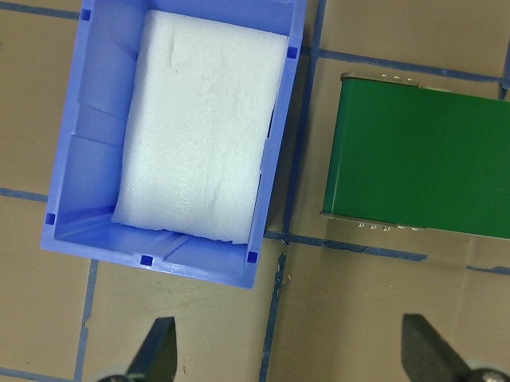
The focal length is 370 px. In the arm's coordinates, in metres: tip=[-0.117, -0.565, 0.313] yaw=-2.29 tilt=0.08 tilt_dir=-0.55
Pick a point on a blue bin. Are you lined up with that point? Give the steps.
Blue bin: at (78, 228)
Where the gripper would land: (270, 230)
Offset right in the image ≈ -0.199 m
Offset up in the image ≈ 0.017 m
Image right, in the arm's axes = (cos(yaw), sin(yaw)) = (cos(-2.29), sin(-2.29)) = (-0.659, -0.752)
Image up, in the arm's axes = (-sin(yaw), cos(yaw)) = (0.752, -0.659)
Move = offset right × image right + offset up × image up = -0.199 × (-0.659, -0.752) + 0.017 × (0.752, -0.659) = (0.144, 0.138) m
Goal = tip + move = (-0.117, -0.565) + (0.144, 0.138) = (0.027, -0.427) m
Length of the move = √(0.144² + 0.138²) = 0.199 m
Lined up (within 0.02 m)? 0.199 ≥ 0.02, so no
